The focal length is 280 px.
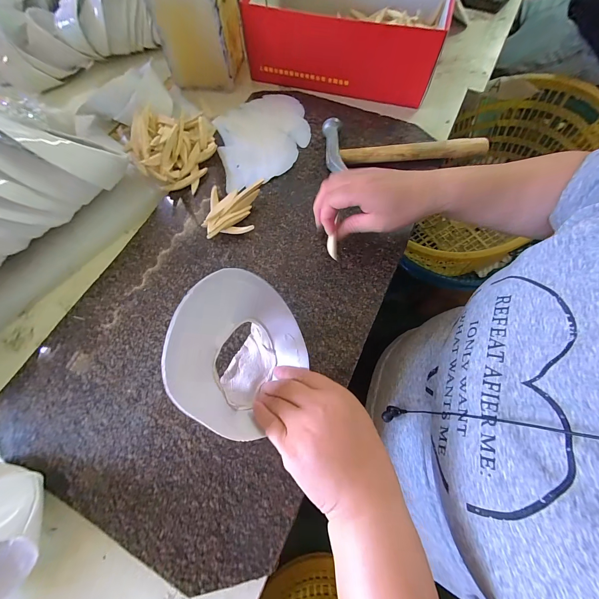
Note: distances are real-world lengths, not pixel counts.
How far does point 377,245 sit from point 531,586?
0.317 metres

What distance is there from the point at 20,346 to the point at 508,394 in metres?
0.518

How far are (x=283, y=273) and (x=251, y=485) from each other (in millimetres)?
232

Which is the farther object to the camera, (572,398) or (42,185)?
(42,185)

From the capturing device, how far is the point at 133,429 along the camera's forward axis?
0.289m

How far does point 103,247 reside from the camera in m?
0.391

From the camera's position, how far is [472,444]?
203mm

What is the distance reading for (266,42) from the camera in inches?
18.25

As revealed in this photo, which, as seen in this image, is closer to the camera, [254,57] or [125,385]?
[125,385]

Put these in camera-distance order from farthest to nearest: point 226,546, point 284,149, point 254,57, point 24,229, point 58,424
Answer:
point 254,57, point 284,149, point 24,229, point 58,424, point 226,546

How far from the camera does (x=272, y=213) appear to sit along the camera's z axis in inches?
15.36

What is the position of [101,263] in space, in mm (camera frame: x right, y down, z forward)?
(-275, -50, 385)

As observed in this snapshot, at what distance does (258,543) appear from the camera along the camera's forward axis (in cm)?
25.1

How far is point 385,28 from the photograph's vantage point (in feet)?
1.310

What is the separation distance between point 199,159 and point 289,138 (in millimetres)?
144

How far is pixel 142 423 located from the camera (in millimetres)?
292

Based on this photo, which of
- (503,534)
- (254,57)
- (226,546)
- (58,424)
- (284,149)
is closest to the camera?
(503,534)

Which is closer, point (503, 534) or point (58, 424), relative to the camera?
point (503, 534)

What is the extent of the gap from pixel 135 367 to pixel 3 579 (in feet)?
0.660

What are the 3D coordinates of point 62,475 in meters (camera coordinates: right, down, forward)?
(-0.235, 0.175, 0.275)

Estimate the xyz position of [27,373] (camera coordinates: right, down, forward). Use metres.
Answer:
(-0.307, 0.083, 0.313)

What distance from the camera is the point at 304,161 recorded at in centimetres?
42.7

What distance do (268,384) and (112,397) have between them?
173 mm
